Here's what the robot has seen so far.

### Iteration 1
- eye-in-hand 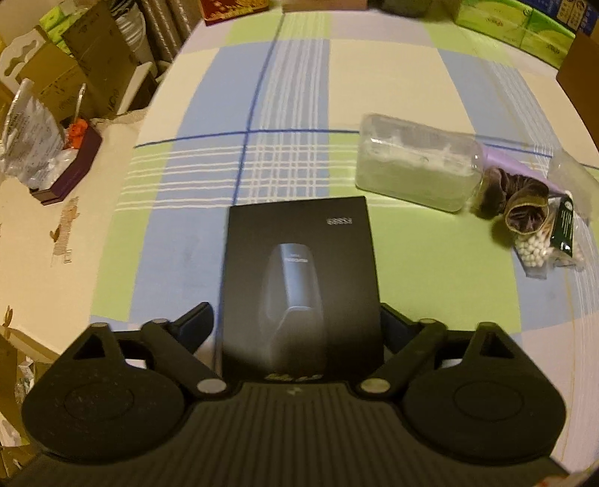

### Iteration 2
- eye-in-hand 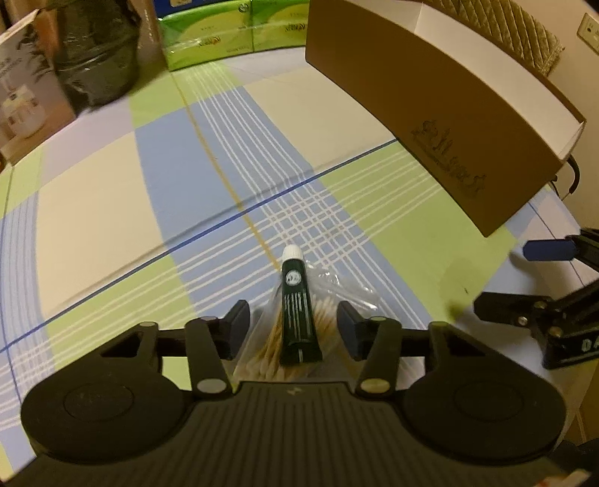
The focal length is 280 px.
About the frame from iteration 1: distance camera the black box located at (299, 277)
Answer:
12.3 cm.
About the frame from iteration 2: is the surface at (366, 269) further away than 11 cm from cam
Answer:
Yes.
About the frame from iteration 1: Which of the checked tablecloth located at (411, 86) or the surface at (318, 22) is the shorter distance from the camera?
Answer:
The checked tablecloth located at (411, 86).
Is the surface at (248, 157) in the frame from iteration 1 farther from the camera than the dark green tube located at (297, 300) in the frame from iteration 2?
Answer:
Yes.
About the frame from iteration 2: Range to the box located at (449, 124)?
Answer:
21.2 cm.
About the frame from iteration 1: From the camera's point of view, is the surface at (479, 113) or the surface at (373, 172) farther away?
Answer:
The surface at (479, 113).
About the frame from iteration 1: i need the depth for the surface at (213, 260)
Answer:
19.5 cm.
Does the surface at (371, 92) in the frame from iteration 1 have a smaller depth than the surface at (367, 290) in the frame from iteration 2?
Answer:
No.
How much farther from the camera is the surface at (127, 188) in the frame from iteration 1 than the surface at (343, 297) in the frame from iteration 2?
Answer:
3.2 cm.
